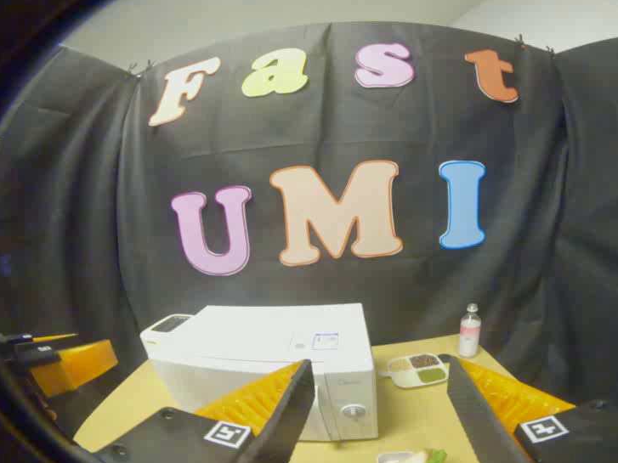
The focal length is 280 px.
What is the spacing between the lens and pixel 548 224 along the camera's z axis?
66.0 centimetres

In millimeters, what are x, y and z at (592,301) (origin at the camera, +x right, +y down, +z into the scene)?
(883, 243, 477)

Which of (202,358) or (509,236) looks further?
(509,236)

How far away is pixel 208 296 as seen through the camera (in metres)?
0.830

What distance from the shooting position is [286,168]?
0.752m

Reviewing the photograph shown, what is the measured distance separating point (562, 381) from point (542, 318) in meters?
0.344

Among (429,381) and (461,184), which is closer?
(429,381)

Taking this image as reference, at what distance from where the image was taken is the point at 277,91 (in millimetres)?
729

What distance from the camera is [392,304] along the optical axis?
0.775 meters

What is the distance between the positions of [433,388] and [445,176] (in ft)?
2.199

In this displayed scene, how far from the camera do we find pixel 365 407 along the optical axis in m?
0.357

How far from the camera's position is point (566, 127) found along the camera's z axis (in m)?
0.586

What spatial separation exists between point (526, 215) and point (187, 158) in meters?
1.110

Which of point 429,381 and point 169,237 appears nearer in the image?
point 429,381

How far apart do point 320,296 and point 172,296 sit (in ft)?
1.689

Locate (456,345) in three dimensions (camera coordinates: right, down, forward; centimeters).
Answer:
(44.3, 40.8, 69.1)

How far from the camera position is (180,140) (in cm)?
77.8

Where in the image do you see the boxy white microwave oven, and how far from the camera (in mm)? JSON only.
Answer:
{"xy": [268, 361], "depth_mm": 404}
